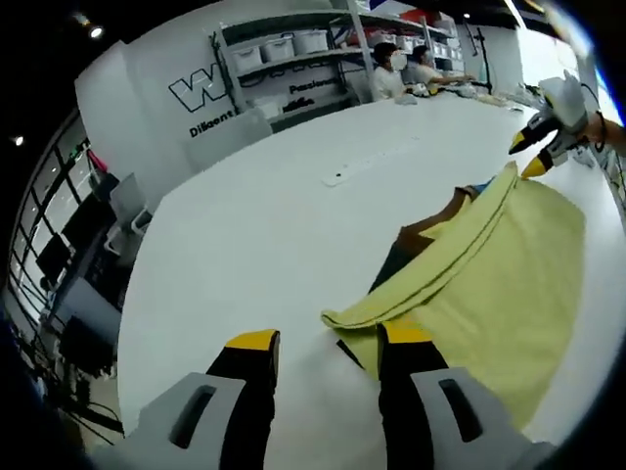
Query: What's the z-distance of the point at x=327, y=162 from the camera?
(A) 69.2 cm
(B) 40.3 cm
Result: (B) 40.3 cm
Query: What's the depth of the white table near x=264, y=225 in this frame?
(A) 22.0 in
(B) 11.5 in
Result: (B) 11.5 in
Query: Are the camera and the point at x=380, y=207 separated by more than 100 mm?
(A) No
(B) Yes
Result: (B) Yes
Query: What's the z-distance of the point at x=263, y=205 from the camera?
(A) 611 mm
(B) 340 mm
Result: (B) 340 mm
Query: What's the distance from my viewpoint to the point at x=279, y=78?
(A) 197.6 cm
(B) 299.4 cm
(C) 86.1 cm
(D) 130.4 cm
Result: (A) 197.6 cm
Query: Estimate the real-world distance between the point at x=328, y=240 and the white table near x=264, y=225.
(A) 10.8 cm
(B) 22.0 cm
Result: (A) 10.8 cm
